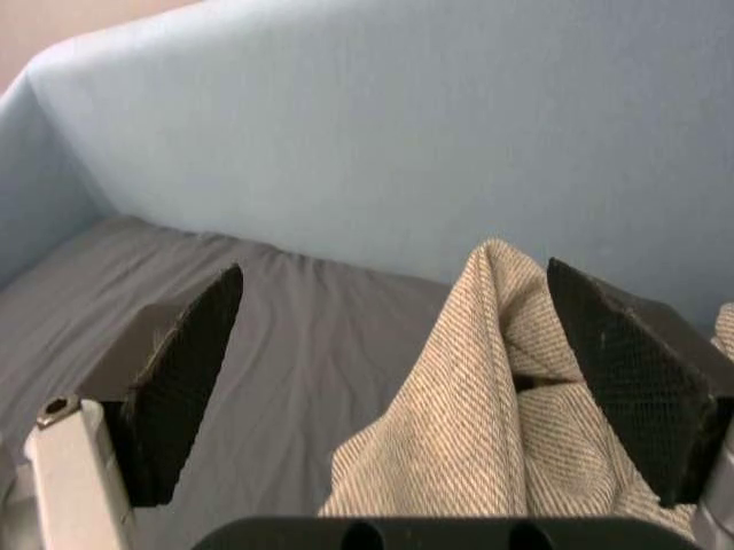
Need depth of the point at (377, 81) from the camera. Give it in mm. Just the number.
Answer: 548
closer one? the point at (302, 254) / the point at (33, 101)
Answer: point at (302, 254)
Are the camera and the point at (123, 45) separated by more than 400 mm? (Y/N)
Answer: Y.
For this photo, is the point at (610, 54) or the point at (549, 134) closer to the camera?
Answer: point at (610, 54)
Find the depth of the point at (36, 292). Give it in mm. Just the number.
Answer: 913
